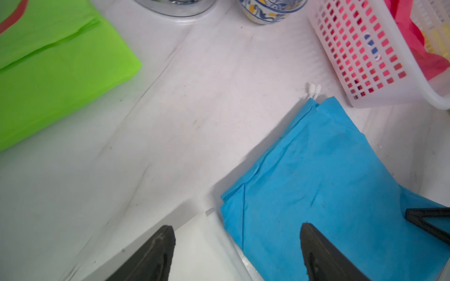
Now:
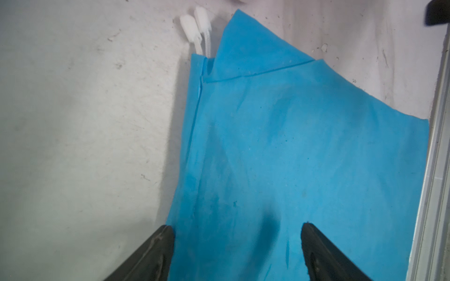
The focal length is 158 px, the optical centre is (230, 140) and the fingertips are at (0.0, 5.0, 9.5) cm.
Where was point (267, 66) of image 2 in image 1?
[339, 121]
